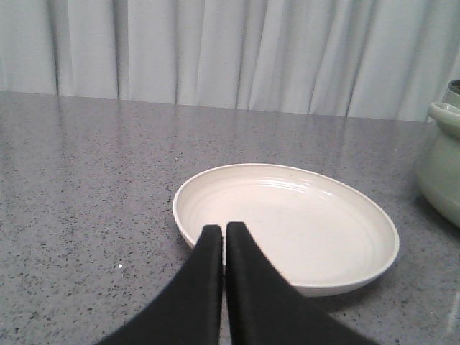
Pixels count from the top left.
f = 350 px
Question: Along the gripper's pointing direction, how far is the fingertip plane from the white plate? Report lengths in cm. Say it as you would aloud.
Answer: seventeen centimetres

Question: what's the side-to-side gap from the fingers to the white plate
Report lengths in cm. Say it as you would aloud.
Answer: right: ten centimetres

